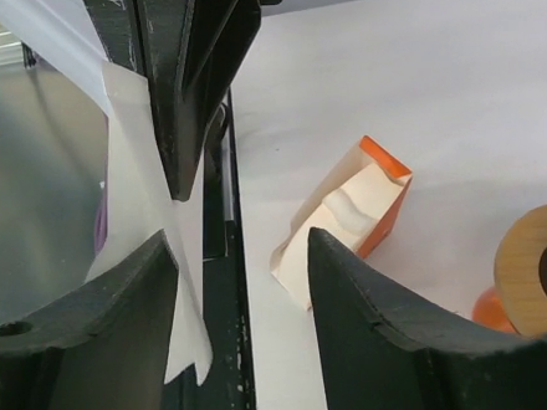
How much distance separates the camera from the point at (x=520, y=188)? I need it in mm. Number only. 523
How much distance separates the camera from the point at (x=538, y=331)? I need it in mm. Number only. 327
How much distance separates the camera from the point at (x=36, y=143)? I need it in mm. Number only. 634
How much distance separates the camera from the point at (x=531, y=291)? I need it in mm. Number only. 338
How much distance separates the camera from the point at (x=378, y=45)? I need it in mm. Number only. 637
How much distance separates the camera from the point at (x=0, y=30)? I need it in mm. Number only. 715
